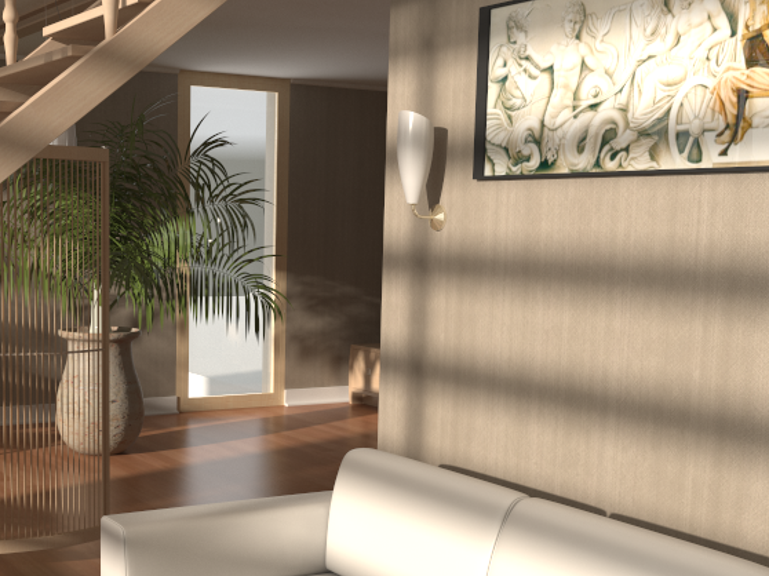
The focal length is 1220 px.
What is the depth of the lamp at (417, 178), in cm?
370.6
